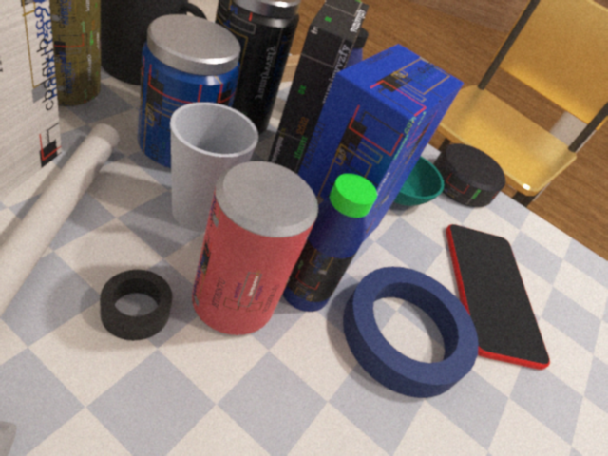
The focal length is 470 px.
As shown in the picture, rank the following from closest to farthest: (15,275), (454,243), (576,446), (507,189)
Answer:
(15,275)
(576,446)
(454,243)
(507,189)

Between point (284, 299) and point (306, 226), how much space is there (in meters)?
0.124

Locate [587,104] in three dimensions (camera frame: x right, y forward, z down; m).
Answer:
(0.907, 1.515, -0.393)

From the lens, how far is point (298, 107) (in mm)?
422

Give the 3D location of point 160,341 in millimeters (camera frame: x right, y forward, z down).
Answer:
(-103, 338, 81)

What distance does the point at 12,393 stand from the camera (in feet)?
0.945

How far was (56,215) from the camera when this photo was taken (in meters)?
0.359

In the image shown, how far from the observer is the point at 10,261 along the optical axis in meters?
0.318

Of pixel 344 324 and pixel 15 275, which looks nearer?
pixel 15 275

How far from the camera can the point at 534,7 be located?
1508 millimetres

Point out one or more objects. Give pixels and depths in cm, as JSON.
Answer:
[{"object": "cup", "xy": [202, 165], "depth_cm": 35.3}, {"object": "bottle", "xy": [331, 243], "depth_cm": 33.4}]

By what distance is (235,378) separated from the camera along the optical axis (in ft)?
1.102

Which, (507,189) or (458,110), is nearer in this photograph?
(458,110)

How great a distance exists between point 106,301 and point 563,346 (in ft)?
1.347

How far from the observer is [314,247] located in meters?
0.344

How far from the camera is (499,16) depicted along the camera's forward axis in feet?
12.323

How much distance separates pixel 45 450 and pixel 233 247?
15.8 cm

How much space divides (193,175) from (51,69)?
14.0cm
